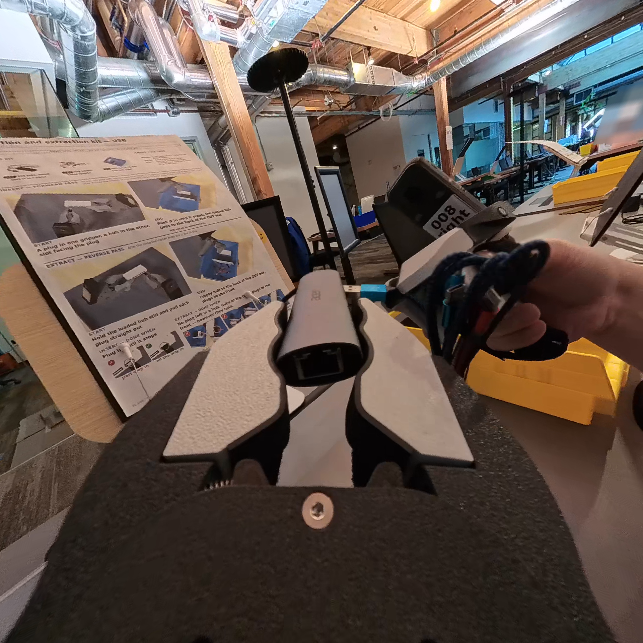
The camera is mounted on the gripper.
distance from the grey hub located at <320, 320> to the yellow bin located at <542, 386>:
35.1 centimetres.
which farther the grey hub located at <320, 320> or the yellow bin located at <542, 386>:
The yellow bin.
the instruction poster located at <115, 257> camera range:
34.8 centimetres.
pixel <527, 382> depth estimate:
33.2 centimetres.
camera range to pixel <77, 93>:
223.2 centimetres.
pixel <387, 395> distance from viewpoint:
7.8 centimetres.
